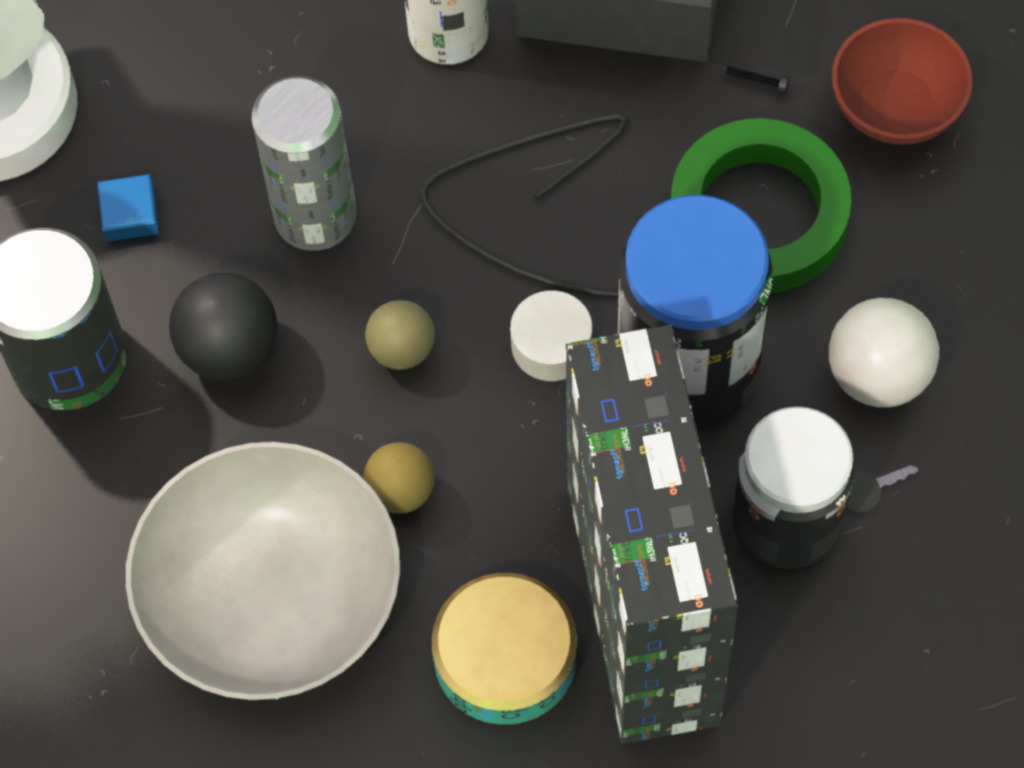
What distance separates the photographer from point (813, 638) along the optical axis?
1.610 metres

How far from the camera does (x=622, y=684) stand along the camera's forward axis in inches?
59.01

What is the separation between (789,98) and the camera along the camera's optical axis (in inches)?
69.48

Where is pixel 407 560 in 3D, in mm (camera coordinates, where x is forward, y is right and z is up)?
(1637, -63, -107)

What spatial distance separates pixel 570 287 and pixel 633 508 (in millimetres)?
311

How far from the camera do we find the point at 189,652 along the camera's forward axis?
5.239 ft

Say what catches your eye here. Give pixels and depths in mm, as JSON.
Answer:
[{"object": "bowl", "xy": [901, 80], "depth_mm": 1764}, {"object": "can", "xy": [504, 648], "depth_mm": 1575}]

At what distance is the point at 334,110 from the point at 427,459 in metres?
0.217

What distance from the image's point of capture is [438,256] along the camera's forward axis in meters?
1.723

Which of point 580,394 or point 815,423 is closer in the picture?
point 580,394

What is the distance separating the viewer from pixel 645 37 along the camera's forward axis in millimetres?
1763

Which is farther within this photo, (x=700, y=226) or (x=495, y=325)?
(x=495, y=325)

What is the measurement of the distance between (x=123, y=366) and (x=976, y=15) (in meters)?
0.605

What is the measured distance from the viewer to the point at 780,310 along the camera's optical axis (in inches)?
66.96

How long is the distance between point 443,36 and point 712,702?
48.0 cm

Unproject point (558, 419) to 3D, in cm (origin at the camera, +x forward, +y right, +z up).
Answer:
(167.3, 2.9, -2.2)

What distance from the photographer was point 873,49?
5.778 feet

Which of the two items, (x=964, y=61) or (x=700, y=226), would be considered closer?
(x=700, y=226)
